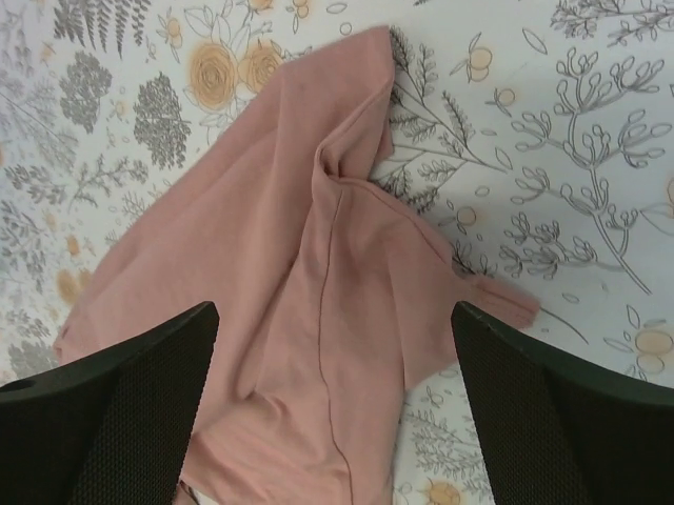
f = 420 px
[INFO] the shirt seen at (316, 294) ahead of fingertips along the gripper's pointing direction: 4.7 cm
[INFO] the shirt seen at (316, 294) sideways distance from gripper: left: 1.0 cm
